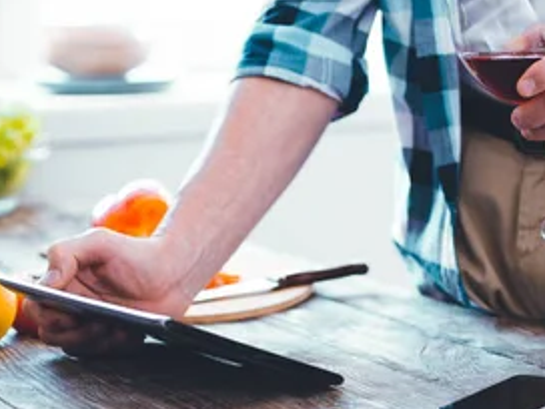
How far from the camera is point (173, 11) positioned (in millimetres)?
2979

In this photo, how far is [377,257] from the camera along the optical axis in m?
2.88

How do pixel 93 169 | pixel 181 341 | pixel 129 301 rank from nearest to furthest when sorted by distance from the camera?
pixel 181 341 → pixel 129 301 → pixel 93 169

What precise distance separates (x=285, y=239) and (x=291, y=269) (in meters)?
1.10

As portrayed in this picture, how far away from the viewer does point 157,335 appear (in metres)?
1.20

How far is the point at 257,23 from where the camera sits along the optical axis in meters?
1.59

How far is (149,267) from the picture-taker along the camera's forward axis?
1.39 meters

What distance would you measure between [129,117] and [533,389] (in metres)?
1.57

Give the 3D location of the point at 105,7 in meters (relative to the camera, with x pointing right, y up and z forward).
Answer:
(-0.33, 0.38, 2.92)

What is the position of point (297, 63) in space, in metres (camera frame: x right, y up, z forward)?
(0.03, 0.14, 1.52)

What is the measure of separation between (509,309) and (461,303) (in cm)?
5

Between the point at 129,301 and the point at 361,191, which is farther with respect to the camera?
the point at 361,191

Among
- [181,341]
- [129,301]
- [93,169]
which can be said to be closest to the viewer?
[181,341]

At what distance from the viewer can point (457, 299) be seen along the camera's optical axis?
5.17 ft

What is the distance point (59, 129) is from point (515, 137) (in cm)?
121

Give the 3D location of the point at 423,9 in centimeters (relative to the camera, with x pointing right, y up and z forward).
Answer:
(16, 20, 154)

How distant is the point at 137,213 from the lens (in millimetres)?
1667

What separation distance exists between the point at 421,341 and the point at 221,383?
8.7 inches

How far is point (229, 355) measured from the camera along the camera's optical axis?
3.83 feet

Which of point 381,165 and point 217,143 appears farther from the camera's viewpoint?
point 381,165

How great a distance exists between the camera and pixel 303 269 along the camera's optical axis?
5.49 feet

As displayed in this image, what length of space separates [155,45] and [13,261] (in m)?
0.95
